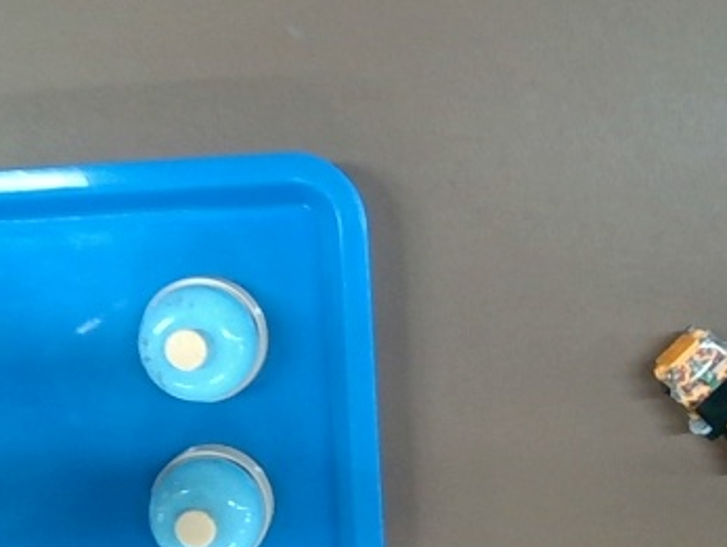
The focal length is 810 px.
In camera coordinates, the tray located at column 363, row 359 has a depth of 39.2 cm.
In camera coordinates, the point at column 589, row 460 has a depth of 41.8 cm.
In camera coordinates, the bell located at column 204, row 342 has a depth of 38.3 cm.
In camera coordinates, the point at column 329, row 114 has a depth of 41.7 cm.
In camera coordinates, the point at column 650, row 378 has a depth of 41.3 cm.
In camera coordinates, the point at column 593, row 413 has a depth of 41.6 cm.
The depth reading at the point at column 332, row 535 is 42.8 cm.
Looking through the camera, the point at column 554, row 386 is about 41.7 cm away.
